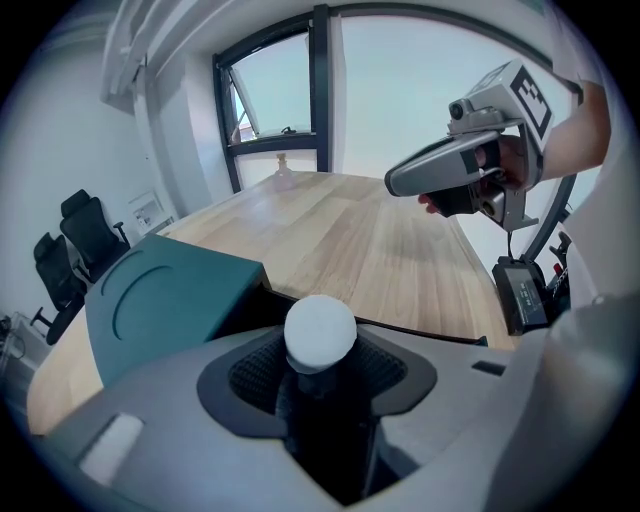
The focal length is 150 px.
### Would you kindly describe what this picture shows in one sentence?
A fisheye view from a gripper shows a wooden table with a teal box and a small bottle on it, a person's hand holding another gripper device on the right, and office chairs and windows in the background.

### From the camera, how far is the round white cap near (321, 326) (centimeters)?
I'd estimate 7.9 centimetres.

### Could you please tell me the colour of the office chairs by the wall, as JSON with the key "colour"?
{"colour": "black"}

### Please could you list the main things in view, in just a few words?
Wooden table, teal box, small bottle, chairs, windows, hand-held device, person's arm.

